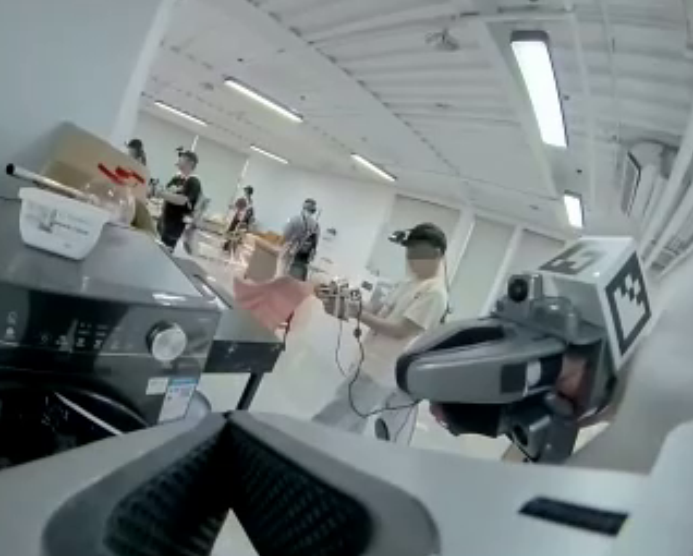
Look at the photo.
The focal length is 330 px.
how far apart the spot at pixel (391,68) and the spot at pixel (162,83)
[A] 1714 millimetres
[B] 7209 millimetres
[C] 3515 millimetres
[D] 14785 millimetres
C
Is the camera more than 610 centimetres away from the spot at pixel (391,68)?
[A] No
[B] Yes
A
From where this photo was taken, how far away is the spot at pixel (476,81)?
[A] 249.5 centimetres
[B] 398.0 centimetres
A
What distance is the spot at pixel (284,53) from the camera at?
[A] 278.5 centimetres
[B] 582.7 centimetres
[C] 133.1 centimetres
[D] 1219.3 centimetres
A
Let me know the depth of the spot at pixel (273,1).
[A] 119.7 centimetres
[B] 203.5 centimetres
B
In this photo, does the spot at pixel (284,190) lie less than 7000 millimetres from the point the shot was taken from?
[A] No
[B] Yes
B
